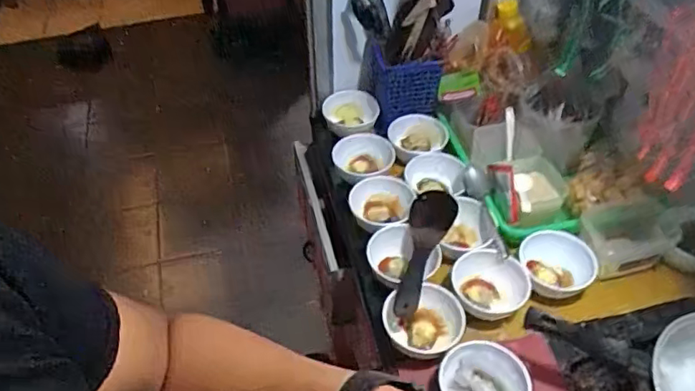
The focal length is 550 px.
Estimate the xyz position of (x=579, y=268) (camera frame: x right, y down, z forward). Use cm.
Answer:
(30.4, 9.6, 72.6)

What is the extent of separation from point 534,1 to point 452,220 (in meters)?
0.381

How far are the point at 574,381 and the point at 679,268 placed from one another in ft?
0.707

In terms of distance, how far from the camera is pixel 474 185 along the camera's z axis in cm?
76.7

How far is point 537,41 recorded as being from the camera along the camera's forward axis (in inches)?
34.82

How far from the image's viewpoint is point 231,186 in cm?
118.2

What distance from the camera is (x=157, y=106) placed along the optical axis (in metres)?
1.031

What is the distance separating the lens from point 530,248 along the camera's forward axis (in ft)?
2.410

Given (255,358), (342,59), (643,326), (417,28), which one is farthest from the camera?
(342,59)

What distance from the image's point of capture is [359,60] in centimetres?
89.3

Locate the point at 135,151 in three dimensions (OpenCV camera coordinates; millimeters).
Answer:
(-436, -90, 1134)

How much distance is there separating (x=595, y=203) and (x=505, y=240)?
134 mm

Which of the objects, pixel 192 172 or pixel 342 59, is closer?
pixel 342 59

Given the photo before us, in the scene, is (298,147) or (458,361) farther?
(298,147)

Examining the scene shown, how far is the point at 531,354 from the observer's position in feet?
2.195

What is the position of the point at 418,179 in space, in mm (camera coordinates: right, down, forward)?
(108, -24, 837)

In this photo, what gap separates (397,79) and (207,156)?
47.8 cm

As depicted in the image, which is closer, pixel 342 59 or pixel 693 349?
pixel 693 349

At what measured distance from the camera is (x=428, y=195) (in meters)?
0.752

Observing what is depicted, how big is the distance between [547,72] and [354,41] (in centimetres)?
29.5

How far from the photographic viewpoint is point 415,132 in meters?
0.883

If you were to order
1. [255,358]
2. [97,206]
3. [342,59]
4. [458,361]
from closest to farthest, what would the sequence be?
[255,358] < [458,361] < [342,59] < [97,206]

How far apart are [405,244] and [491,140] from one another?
235 millimetres
